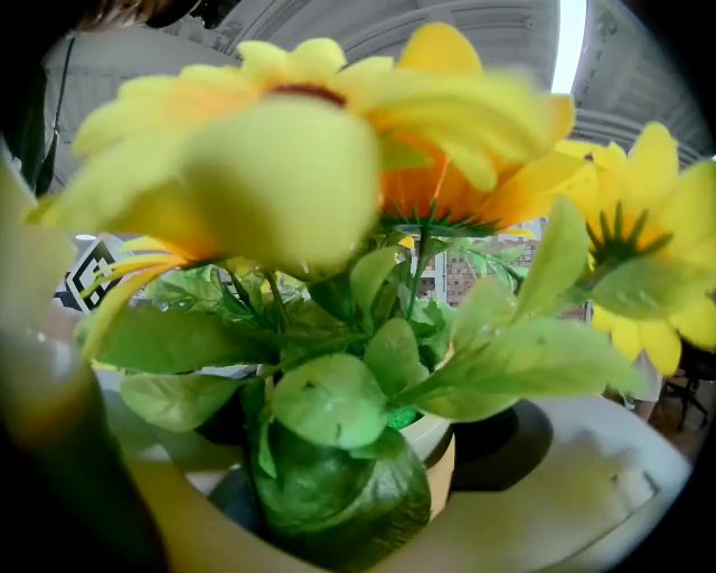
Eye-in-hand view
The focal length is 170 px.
How far is the spot at (448,259) from me, looking through this camera, in m? Just the number.
=> 1.75
Please report the distance between the lens and the spot at (450,281). Give it in m. Just the number.
=> 1.75
